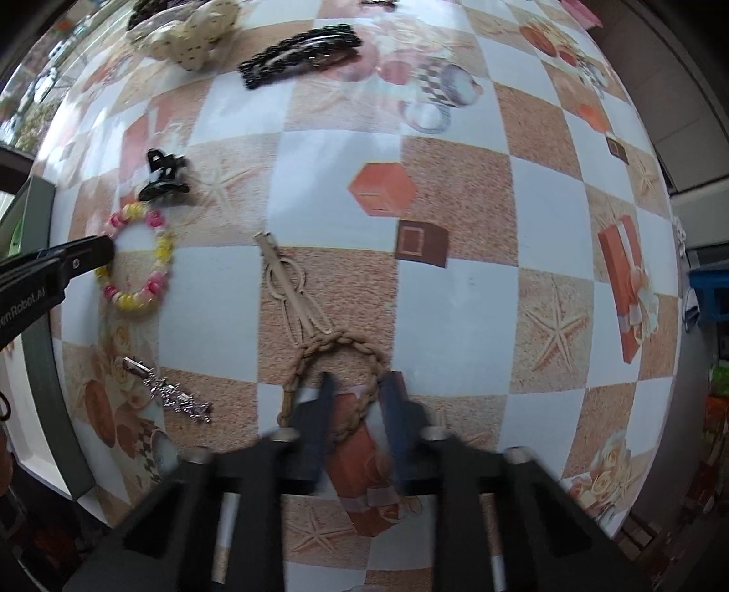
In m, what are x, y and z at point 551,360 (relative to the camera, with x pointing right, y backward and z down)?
(0.108, -0.127, 0.028)

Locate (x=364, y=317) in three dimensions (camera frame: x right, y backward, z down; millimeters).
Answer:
(3, -128, 3)

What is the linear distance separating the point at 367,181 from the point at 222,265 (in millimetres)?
84

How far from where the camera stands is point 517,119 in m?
0.126

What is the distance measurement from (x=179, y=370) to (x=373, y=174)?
14.5 cm

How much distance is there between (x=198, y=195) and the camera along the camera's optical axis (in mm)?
128

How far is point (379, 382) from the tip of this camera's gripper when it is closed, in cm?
1.0

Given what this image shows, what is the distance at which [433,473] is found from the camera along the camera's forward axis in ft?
0.217

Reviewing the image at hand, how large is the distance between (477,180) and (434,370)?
10.1 cm

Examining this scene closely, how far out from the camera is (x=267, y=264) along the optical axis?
128mm

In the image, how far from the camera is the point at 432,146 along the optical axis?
12.7cm

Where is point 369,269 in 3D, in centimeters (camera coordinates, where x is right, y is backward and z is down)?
(0.6, -12.8, -1.9)

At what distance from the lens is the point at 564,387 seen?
0.127 m

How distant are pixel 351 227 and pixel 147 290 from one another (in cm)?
12.0

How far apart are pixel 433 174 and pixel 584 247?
105 millimetres

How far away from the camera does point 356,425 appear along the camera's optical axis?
128 millimetres

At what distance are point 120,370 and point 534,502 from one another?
213mm

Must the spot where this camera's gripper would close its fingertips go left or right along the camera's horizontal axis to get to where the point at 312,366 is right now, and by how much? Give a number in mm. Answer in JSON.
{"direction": "left", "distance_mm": 22}

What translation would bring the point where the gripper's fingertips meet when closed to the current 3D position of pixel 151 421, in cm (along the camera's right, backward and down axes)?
(-12.9, 0.0, 3.2)

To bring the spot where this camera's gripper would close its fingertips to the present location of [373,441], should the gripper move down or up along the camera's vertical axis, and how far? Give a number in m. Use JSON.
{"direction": "down", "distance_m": 0.029}

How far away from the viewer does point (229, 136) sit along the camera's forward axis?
0.420 feet

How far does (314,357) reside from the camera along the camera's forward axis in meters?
0.129
